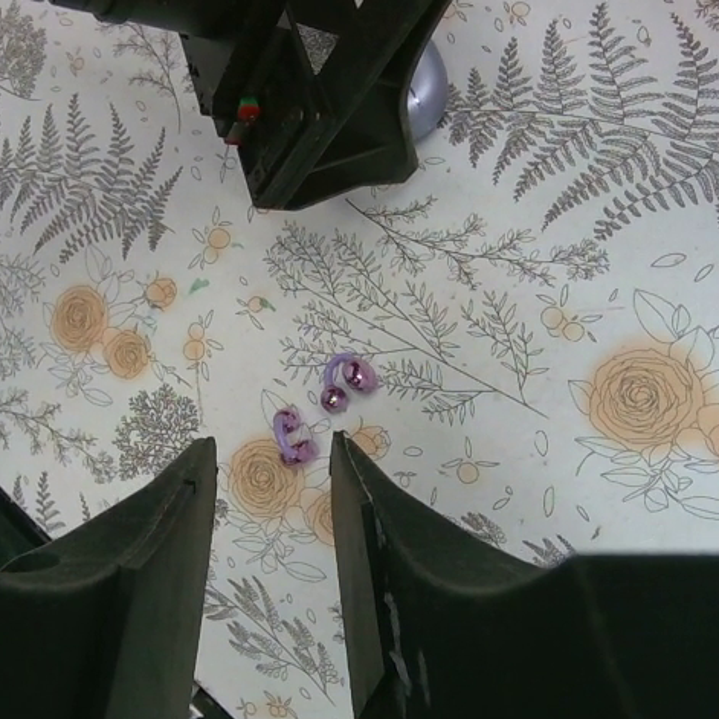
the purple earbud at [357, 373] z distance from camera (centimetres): 27.8
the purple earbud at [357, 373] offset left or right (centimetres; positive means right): 3.8
